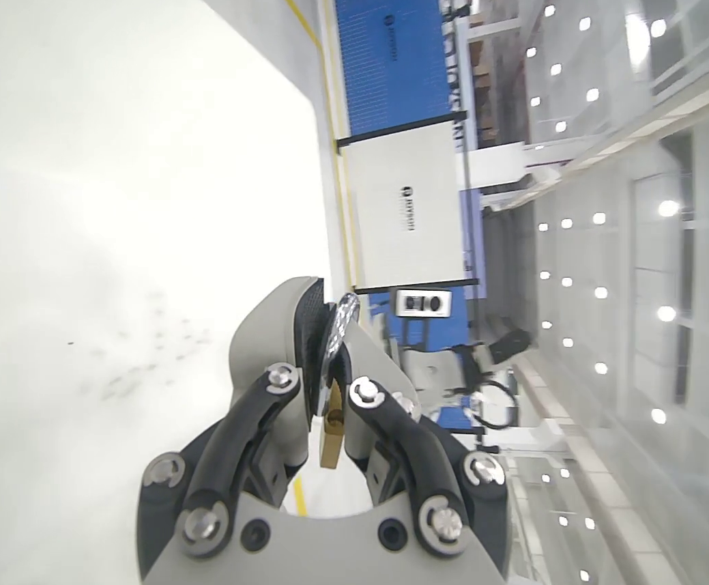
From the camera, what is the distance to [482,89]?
24.088ft

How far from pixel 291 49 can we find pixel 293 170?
2248 mm

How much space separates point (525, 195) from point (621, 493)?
566.2 centimetres

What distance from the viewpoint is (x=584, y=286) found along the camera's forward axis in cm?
600.7

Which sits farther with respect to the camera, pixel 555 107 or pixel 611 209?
pixel 555 107

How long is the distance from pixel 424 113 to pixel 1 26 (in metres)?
3.18

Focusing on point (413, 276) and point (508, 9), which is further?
point (508, 9)

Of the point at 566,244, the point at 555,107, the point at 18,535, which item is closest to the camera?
the point at 18,535

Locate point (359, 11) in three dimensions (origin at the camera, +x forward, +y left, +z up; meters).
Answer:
(2.815, -0.043, 2.410)

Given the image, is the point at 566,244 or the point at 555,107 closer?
the point at 555,107

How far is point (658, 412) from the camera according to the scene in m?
4.26

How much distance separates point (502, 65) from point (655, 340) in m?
6.15

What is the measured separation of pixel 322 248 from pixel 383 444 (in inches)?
22.29

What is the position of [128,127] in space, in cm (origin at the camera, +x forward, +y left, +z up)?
(22.3, 16.2, 11.9)

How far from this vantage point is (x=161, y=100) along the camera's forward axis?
0.25 m

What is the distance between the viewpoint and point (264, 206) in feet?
1.35

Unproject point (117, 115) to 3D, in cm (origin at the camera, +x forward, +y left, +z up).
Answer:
(21.3, 16.4, 12.4)

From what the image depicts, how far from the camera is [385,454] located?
3.16 inches

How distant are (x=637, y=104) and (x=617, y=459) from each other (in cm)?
487.3

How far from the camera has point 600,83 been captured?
4.83 metres

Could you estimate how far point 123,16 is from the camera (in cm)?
21.8

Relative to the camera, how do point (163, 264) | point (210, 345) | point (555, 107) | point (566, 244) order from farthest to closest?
point (566, 244) > point (555, 107) > point (210, 345) > point (163, 264)

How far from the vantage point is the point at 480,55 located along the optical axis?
7.25 meters
